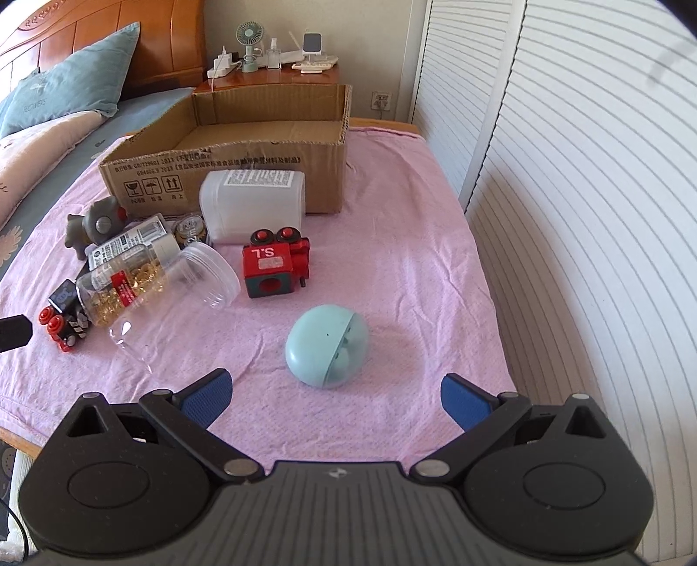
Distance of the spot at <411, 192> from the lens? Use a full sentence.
From the lens, the spot at <411, 192> is about 34.4 cm away.
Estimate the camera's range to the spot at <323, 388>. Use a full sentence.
The distance from the camera to the spot at <323, 388> is 19.8 cm.
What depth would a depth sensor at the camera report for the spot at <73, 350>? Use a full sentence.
The distance from the camera to the spot at <73, 350> is 20.4 cm.
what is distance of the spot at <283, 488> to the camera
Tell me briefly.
The spot at <283, 488> sits 5.0 cm from the camera.
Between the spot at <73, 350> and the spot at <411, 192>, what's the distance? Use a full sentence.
The spot at <73, 350> and the spot at <411, 192> are 37.3 cm apart.
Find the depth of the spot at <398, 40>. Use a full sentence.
Along the camera's viewing axis, the spot at <398, 40> is 100.4 cm out.
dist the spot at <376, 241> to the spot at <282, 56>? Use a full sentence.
The spot at <376, 241> and the spot at <282, 56> sit about 113.7 cm from each other.
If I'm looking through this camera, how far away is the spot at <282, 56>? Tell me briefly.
The scene depth at the spot at <282, 56> is 97.4 cm.
